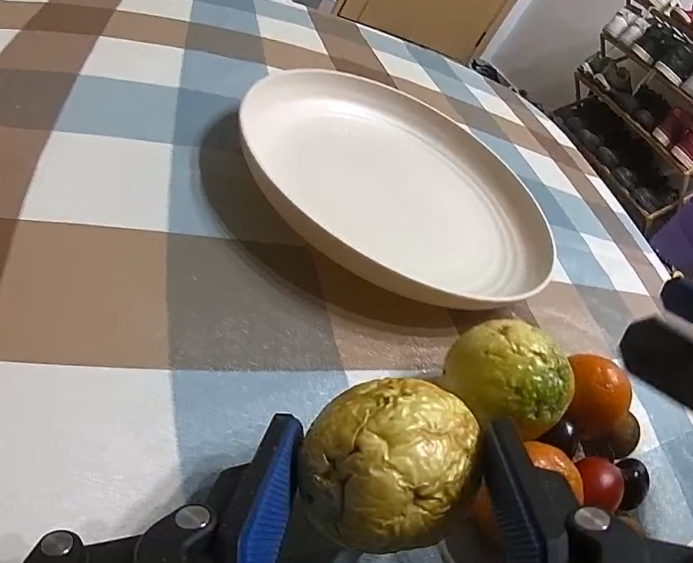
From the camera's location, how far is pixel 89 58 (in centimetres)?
27.4

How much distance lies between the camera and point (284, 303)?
20.8 centimetres

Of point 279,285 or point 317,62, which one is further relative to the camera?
point 317,62

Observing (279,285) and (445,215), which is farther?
(445,215)

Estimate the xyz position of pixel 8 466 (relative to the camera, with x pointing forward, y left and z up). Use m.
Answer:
(0.113, 0.109, -0.055)

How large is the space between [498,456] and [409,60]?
1.836ft

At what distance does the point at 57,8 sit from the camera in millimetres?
307

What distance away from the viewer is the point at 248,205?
24.0 cm

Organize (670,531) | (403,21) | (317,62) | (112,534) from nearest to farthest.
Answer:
1. (112,534)
2. (670,531)
3. (317,62)
4. (403,21)

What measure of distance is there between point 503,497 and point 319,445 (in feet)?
0.141

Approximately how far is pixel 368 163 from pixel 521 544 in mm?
268

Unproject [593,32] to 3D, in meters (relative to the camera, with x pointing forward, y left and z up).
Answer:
(2.164, -1.362, 1.453)

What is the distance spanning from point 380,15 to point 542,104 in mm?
1133

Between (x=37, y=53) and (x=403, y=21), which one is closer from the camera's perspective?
(x=37, y=53)

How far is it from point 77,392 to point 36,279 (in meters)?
0.053

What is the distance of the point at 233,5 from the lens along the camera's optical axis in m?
0.448

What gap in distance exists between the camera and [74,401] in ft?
0.454

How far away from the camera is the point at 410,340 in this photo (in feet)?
0.737

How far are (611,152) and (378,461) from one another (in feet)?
6.864

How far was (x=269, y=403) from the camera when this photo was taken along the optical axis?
0.171 metres

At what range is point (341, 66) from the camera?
0.434m

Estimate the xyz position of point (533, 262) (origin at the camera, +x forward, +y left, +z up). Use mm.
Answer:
(302, -125, 14)

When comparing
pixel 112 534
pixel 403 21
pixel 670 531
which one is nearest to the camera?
pixel 112 534
